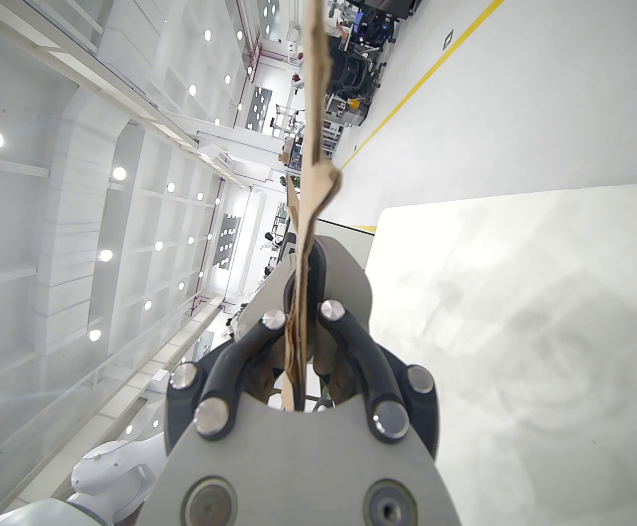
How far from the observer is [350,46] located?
3.32m

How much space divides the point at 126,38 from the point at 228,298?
598.6 cm

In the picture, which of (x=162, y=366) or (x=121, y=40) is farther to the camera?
(x=162, y=366)

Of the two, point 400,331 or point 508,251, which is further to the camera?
point 400,331

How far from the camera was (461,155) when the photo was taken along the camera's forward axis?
4.453 feet

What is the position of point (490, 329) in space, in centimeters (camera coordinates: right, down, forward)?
(19.8, 9.2, 25.5)

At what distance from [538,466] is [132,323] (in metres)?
6.60

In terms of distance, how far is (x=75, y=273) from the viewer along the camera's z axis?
3.82 meters

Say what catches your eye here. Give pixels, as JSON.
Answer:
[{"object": "carton", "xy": [314, 98]}]

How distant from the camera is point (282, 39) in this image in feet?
20.76

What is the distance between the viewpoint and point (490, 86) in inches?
48.05

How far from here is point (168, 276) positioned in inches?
235.97

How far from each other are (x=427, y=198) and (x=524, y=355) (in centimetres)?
154.8

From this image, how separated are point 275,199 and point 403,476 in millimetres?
6980

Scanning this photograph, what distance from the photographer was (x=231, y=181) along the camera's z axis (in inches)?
284.08

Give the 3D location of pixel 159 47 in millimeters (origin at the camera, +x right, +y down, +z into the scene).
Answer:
(-2551, -3282, 3571)

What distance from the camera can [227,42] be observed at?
523.5 cm

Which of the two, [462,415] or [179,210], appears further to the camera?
[179,210]
